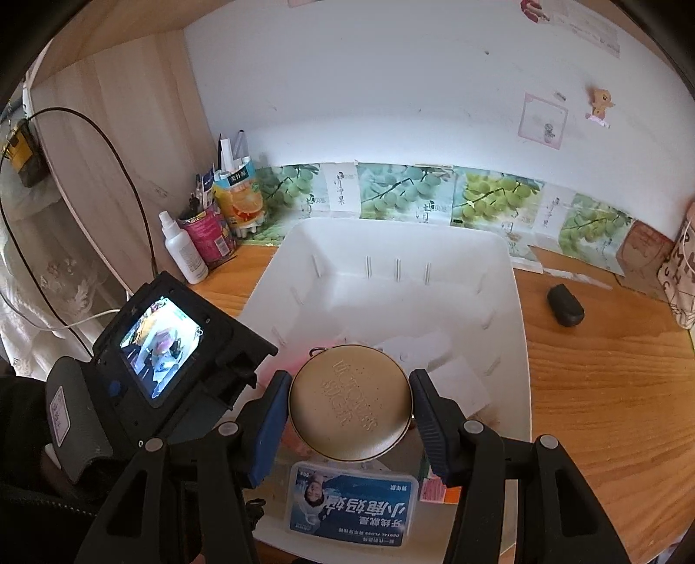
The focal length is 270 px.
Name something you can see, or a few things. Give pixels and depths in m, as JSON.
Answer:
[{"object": "round gold tin", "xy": [349, 390], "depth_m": 0.105}, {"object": "bin", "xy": [390, 243], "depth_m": 0.310}, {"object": "white bottle", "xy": [184, 251], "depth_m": 0.358}, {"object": "floss box", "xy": [352, 507], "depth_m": 0.146}, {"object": "pink can", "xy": [208, 236], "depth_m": 0.383}, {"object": "orange juice carton", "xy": [238, 195], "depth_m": 0.391}]

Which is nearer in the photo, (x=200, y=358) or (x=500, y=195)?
(x=200, y=358)

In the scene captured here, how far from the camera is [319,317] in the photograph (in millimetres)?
327

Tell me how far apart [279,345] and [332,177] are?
302mm

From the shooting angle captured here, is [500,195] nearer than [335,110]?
No

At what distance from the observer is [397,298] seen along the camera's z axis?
333 mm

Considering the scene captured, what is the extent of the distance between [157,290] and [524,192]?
0.48 meters

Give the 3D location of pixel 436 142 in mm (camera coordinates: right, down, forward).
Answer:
(126, -243, 330)

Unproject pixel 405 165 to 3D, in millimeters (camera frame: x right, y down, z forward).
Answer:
(83, -218, 369)

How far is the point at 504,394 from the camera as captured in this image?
0.639 feet

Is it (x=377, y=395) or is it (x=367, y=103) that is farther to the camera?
(x=367, y=103)

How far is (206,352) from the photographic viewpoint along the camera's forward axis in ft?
0.34

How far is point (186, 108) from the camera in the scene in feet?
1.00

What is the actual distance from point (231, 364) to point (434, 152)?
1.287 ft

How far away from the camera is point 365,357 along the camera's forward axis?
11.3 centimetres

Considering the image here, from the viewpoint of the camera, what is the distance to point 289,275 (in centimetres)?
30.3

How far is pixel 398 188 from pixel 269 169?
238 mm

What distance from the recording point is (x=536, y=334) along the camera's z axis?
0.899 feet
